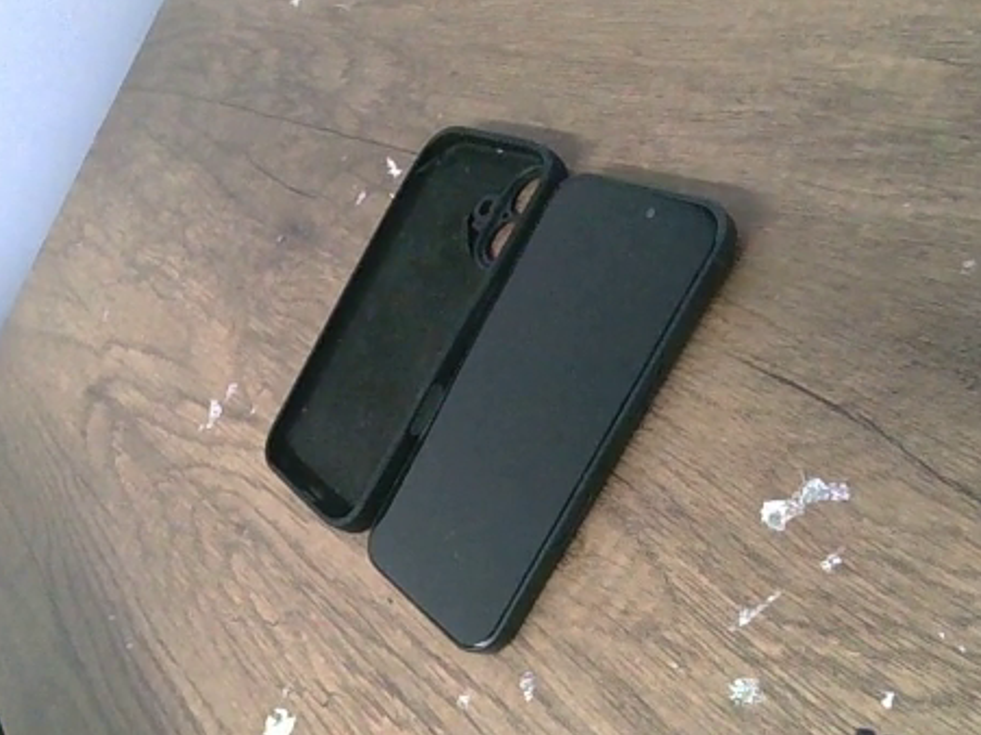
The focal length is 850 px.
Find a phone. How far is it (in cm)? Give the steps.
Location: (618, 270)
Opposite edges: (421, 609), (664, 192)
Apparent span = √((664 - 421)² + (609 - 192)²) = 483 px
Real span ≈ 14.6 cm
Distance = focal length · real span / apparent span = 850 · 14.6 / 483 = 25.7 cm
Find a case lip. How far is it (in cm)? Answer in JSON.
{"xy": [396, 459], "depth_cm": 29.7}
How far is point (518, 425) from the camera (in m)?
0.264
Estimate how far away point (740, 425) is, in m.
0.222
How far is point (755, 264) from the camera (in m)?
0.232
